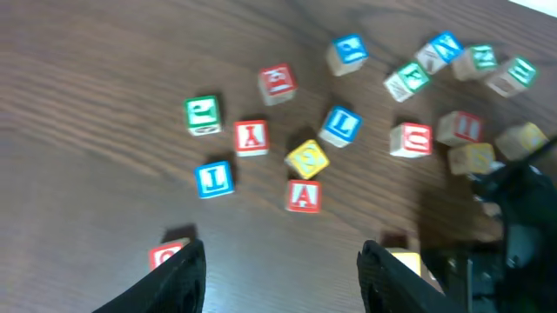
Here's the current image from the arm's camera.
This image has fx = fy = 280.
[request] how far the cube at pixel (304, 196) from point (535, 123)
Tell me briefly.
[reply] approx 31.5 cm
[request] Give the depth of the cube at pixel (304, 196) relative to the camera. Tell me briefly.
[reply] Around 27.3 cm.
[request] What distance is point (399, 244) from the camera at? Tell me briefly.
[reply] Roughly 30.7 cm.
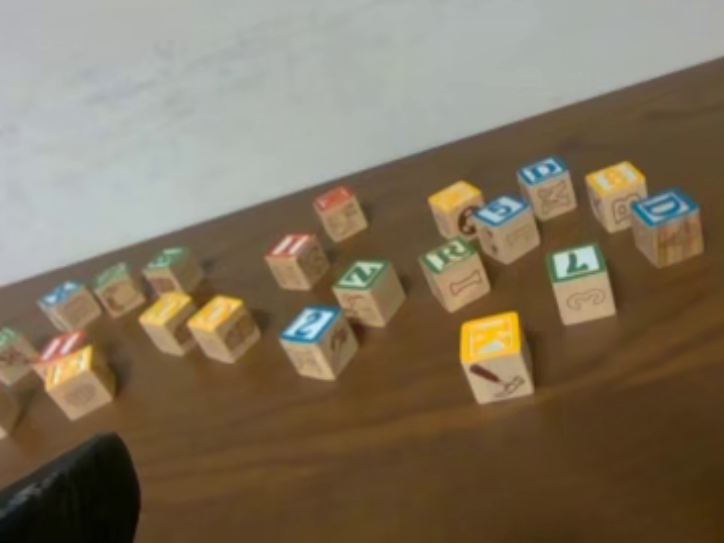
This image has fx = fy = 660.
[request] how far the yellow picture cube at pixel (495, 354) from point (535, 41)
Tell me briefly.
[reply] approx 35.9 cm
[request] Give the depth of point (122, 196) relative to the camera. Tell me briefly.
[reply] Around 66.0 cm.
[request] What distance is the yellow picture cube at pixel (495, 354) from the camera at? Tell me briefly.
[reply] Roughly 31.6 cm.
